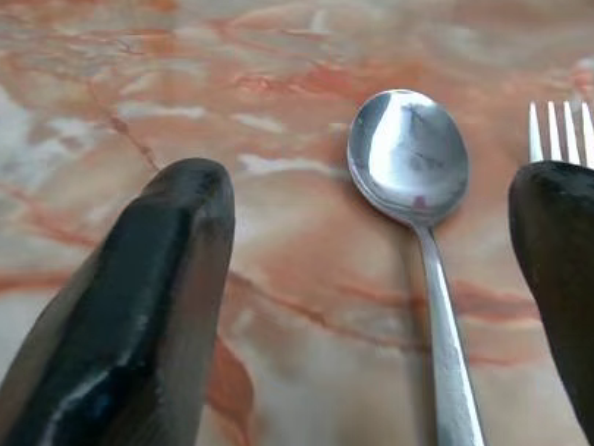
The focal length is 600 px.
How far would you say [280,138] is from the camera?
0.712 ft

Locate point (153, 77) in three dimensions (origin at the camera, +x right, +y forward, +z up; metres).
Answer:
(-0.064, 0.257, 0.065)

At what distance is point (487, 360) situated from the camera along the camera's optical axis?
142 mm

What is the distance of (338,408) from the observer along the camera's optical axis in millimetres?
133

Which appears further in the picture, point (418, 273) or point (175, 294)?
point (418, 273)

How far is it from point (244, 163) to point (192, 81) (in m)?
0.07

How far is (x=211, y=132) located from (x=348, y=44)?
104 millimetres

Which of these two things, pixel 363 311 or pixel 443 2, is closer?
pixel 363 311

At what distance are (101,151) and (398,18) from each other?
0.612 feet

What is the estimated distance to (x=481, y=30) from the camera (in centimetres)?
30.5

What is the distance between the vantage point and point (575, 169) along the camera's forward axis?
92 millimetres

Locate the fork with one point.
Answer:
[572,151]

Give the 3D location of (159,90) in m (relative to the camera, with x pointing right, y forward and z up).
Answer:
(-0.059, 0.247, 0.057)

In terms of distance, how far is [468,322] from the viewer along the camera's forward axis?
5.94 inches

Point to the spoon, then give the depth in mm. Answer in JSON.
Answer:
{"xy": [423, 207], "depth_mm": 177}

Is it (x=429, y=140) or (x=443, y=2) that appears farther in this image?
(x=443, y=2)

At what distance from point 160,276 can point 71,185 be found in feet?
0.47

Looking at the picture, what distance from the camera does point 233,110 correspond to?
0.768 ft

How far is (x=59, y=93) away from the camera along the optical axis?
244 mm
